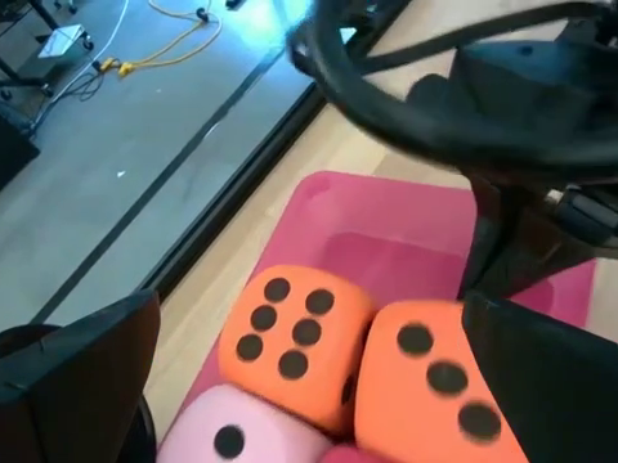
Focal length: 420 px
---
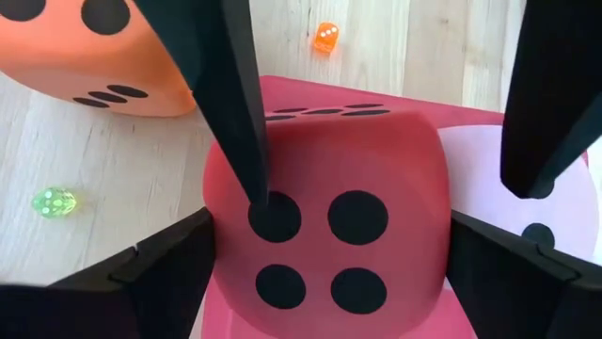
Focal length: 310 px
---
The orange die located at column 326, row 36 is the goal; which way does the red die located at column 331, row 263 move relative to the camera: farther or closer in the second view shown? farther
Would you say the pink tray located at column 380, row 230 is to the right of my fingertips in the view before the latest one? yes
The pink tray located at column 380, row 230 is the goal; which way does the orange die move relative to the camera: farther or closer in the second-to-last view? farther
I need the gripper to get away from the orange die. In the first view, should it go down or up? up
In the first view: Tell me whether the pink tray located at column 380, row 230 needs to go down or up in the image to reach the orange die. down
